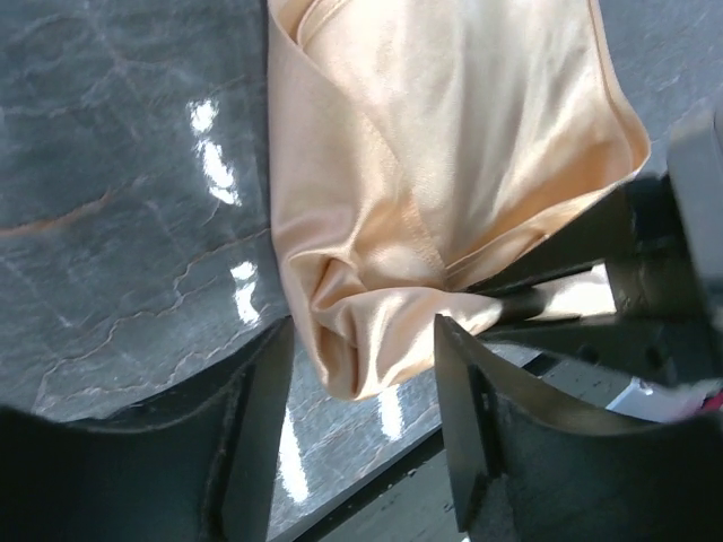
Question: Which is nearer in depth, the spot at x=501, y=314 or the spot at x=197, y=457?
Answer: the spot at x=197, y=457

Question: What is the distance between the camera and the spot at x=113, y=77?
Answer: 12.1 cm

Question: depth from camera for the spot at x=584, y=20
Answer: 23.7 cm

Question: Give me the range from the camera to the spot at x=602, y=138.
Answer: 27.0 cm

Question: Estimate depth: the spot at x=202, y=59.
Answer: 13.3 cm

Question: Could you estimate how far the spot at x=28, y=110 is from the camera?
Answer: 11.3 cm

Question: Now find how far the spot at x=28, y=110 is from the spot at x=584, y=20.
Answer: 25.7 cm

